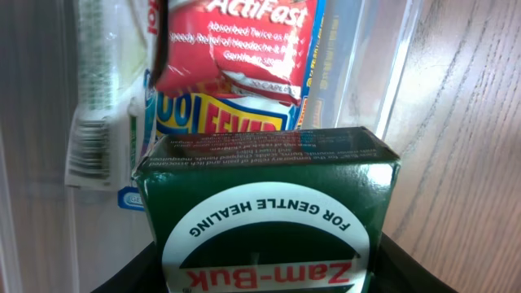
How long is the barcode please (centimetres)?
2.4
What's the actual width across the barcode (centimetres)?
1.4
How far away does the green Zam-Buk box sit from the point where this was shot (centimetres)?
6.3
